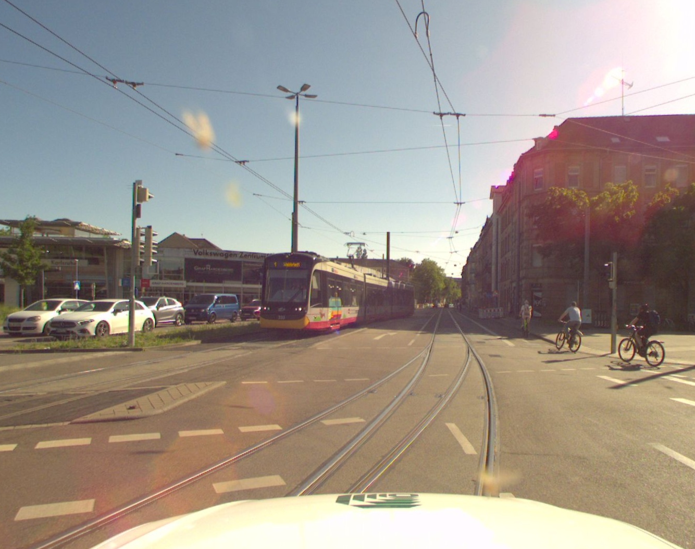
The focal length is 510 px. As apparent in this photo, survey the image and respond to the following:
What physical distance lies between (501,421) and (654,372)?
317 inches

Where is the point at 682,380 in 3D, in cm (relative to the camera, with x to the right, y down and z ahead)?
(745, 233, 1078)

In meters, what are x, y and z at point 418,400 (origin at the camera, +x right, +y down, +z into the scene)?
(1.19, 2.08, 8.27)

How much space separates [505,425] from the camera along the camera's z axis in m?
6.69

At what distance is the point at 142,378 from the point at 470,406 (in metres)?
6.63

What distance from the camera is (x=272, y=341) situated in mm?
19826

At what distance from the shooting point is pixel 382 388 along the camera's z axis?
9529 mm

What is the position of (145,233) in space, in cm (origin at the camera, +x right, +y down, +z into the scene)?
(-585, -116, 1507)

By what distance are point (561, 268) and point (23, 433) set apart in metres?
44.6

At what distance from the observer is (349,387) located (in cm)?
950

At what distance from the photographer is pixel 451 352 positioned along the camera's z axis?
16.7m

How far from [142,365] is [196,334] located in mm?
8525

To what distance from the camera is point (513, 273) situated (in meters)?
55.0

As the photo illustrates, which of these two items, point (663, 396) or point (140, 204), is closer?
point (663, 396)

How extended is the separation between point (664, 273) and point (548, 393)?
34.2 m

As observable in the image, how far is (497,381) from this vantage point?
10.6 metres

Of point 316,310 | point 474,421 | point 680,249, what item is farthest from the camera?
point 680,249

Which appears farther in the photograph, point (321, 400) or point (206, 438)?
point (321, 400)

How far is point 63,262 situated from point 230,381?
2035 inches

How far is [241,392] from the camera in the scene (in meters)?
8.74

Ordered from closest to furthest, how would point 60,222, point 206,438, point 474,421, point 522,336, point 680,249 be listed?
point 206,438 < point 474,421 < point 522,336 < point 680,249 < point 60,222

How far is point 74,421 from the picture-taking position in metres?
6.59

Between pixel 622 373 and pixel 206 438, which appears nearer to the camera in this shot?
pixel 206 438
